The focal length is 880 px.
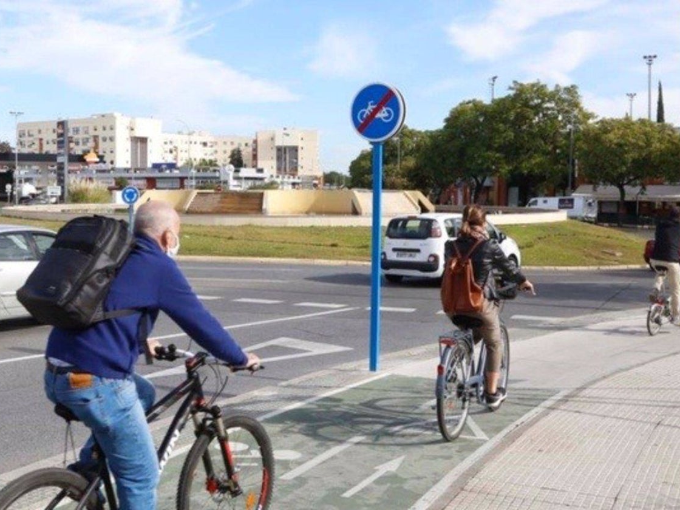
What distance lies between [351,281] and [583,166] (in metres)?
54.2

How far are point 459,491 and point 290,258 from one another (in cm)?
2213

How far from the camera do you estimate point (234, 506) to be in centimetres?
432

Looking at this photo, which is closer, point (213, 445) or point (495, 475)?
point (213, 445)

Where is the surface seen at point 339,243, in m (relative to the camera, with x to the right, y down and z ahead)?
(-0.03, -0.41, 32.53)

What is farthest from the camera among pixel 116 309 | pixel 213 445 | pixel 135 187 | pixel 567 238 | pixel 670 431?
pixel 567 238

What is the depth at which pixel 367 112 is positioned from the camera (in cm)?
867

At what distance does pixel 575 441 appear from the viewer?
20.7 ft

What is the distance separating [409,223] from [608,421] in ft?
43.7

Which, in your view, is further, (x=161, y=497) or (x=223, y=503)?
(x=161, y=497)

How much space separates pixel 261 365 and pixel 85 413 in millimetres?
863

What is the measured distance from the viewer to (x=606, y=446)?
20.1ft

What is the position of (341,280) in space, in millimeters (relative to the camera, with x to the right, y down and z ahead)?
(35, 601, 20500)

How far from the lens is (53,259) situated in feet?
11.3

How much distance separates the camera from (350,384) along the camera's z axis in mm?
8257

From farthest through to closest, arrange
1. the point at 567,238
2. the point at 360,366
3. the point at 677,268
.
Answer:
the point at 567,238
the point at 677,268
the point at 360,366

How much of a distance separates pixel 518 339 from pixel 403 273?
8.34 meters

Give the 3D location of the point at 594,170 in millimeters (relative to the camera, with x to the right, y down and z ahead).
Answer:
(20170, -6659, 69612)

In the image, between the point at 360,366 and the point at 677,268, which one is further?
the point at 677,268

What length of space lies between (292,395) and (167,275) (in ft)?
14.3

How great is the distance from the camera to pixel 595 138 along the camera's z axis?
69.0 metres

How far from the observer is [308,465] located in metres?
5.68

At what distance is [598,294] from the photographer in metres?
18.6
